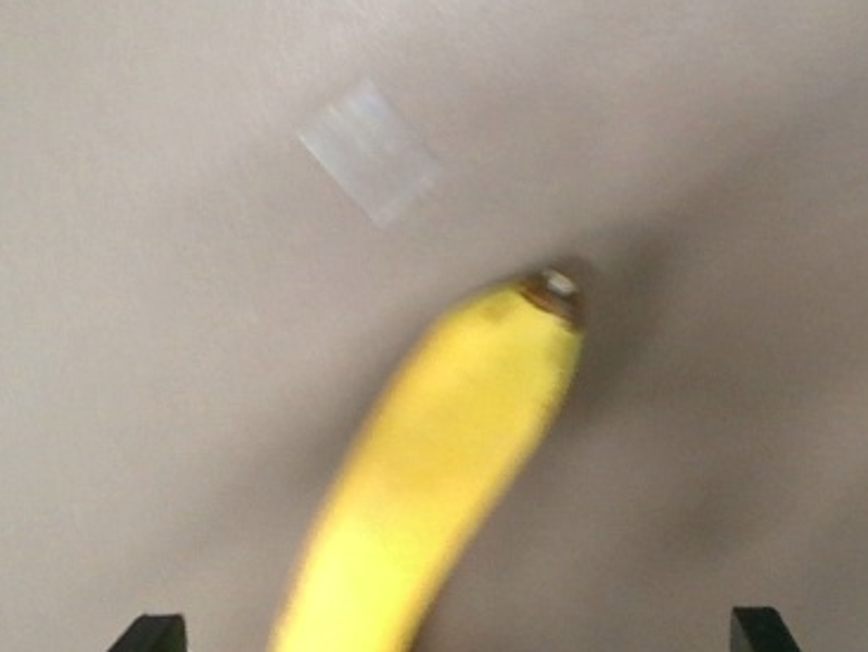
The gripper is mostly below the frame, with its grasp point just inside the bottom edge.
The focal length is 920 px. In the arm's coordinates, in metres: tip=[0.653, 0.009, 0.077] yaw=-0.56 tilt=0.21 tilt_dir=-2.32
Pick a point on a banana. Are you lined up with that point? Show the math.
Banana: at (470, 404)
Going straight down, the gripper lands at: (487, 475)
Error right in the image ≈ -0.004 m
Error up in the image ≈ 0.018 m
Image right, in the arm's axes = (cos(yaw), sin(yaw)) = (cos(-0.56), sin(-0.56)) = (0.847, -0.531)
Image up, in the arm's axes = (-sin(yaw), cos(yaw)) = (0.531, 0.847)
Move = error right * image right + error up * image up = -0.004 * (0.847, -0.531) + 0.018 * (0.531, 0.847) = (0.006, 0.017) m
New position = tip + move = (0.653, 0.009) + (0.006, 0.017) = (0.659, 0.026) m
Length of the move = sqrt(0.006^2 + 0.017^2) = 0.018 m
Lined up (within 0.02 m)? 0.018 < 0.02, so yes
